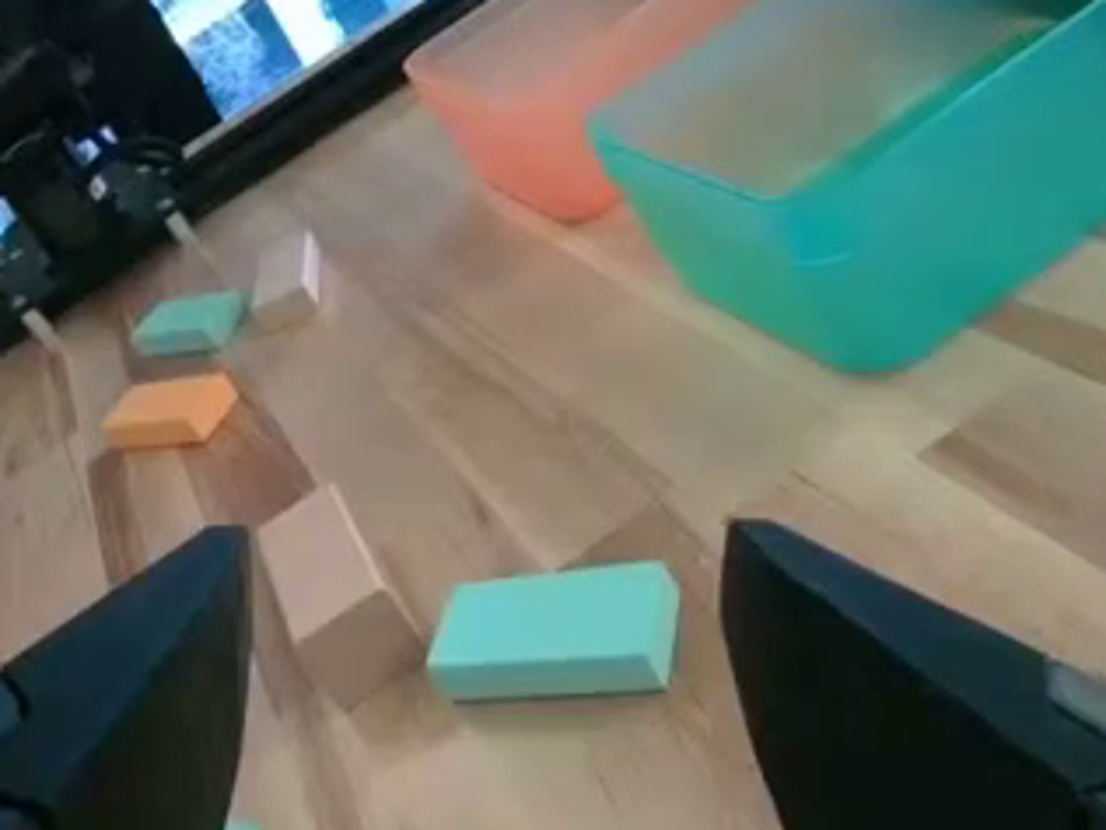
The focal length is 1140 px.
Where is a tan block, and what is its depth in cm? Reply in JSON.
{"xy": [358, 646], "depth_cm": 31.5}
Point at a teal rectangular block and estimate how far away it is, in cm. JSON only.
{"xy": [187, 323], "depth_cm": 58.0}
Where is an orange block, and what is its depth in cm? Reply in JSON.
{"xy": [173, 411], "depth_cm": 50.3}
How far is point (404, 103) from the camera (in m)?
0.732
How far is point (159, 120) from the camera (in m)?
1.086
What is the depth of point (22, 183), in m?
0.687
